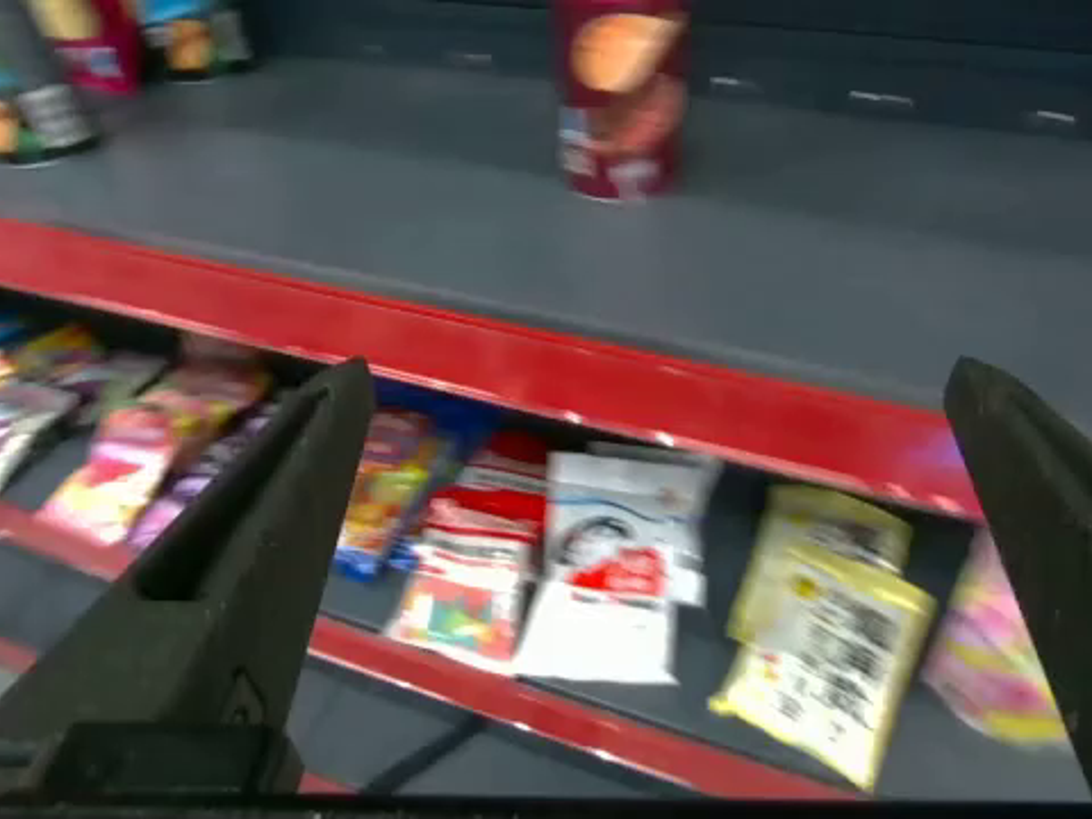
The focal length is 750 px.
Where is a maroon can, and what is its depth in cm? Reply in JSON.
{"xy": [619, 103], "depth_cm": 38.7}
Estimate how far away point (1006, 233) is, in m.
0.402
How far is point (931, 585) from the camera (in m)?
0.736
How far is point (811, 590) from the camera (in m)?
0.695
